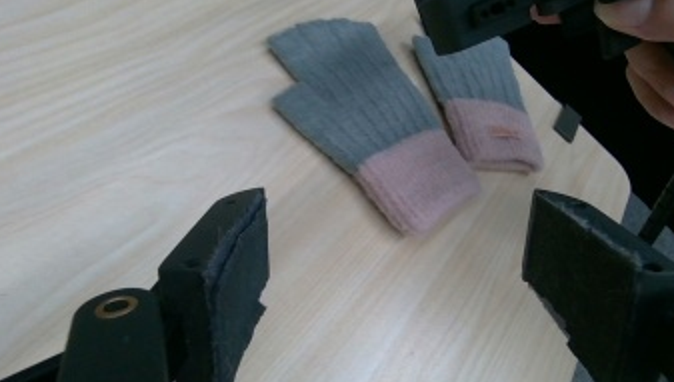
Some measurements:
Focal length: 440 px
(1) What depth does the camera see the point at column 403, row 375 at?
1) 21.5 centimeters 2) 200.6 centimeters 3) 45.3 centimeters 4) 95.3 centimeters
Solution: 1
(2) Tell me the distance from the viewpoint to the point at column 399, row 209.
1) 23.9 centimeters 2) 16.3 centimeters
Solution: 1
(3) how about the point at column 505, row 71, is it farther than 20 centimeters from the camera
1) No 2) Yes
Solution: 2
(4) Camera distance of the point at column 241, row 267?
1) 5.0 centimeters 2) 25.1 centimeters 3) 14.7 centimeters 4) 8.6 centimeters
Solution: 4
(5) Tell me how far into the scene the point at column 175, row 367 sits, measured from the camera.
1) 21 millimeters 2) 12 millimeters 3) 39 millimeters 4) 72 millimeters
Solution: 4
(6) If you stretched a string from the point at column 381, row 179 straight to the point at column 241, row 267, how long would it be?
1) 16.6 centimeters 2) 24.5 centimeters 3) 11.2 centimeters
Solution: 1
